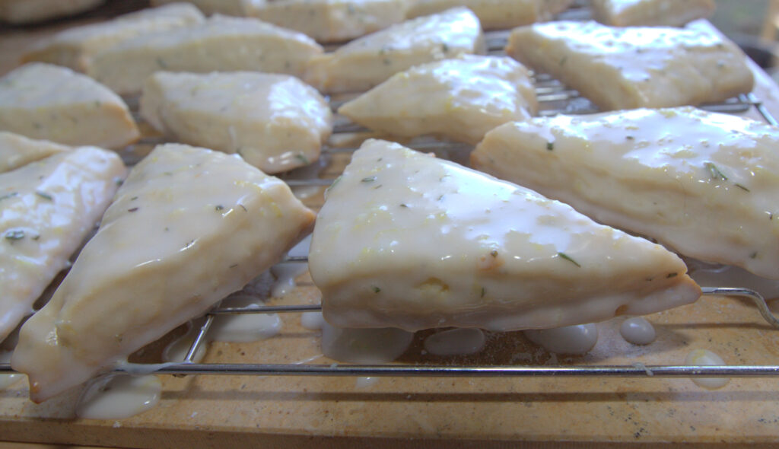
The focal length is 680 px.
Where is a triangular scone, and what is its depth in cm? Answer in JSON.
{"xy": [474, 252], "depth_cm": 16.1}
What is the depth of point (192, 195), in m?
0.19
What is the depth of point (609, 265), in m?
0.16
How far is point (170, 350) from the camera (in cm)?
18.6
